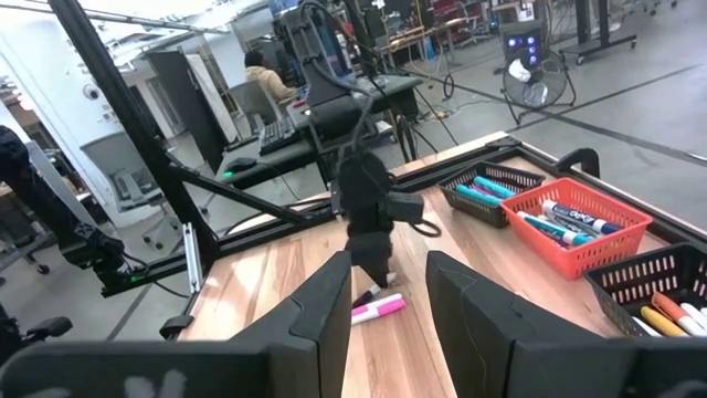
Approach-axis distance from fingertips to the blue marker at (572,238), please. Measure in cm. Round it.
Approx. 32 cm.
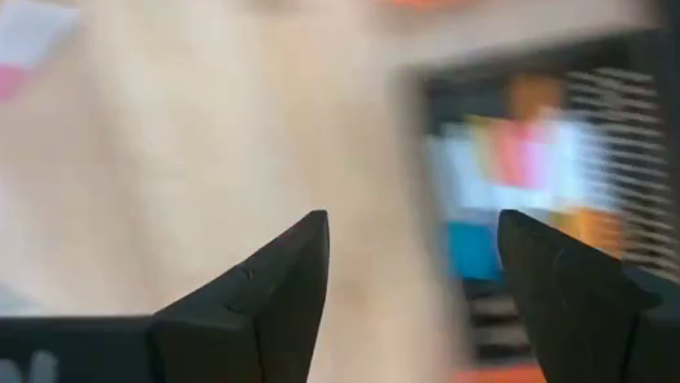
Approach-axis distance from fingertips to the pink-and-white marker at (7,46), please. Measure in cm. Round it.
Approx. 16 cm.
